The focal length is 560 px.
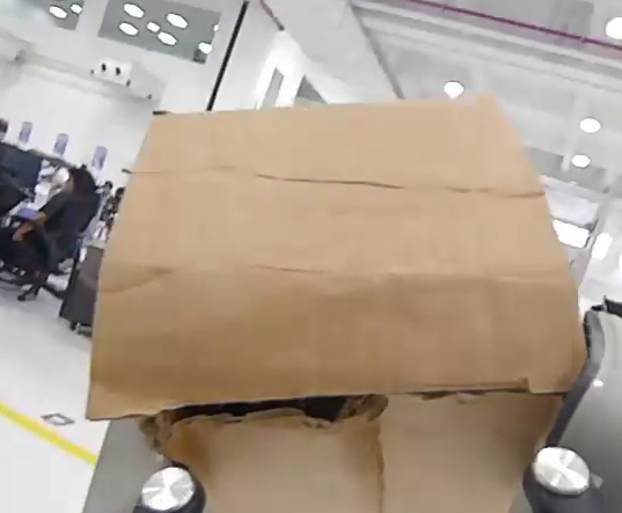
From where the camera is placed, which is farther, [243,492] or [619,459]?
[243,492]

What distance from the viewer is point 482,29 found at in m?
5.62

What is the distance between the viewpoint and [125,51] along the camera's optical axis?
7150 mm

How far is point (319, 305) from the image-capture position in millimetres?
91

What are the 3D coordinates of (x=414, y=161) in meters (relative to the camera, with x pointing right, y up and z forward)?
(0.019, 0.018, 0.114)

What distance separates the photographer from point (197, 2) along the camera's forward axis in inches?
282.30

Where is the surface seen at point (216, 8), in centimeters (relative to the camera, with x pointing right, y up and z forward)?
(-114.3, 284.5, 712.6)

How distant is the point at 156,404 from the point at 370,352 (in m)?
0.03

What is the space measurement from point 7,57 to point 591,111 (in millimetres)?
6611

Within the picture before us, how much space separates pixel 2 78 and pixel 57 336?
4348 millimetres

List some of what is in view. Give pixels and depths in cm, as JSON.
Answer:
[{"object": "carton", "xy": [327, 302], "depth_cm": 9.1}]

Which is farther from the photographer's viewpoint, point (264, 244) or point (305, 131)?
point (305, 131)

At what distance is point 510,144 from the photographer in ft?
0.38

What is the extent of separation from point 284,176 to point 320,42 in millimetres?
6432

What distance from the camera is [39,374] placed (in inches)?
127.37

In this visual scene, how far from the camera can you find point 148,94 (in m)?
7.03

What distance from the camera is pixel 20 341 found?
369.9cm

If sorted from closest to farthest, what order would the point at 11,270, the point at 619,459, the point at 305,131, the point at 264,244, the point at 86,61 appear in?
the point at 619,459, the point at 264,244, the point at 305,131, the point at 11,270, the point at 86,61
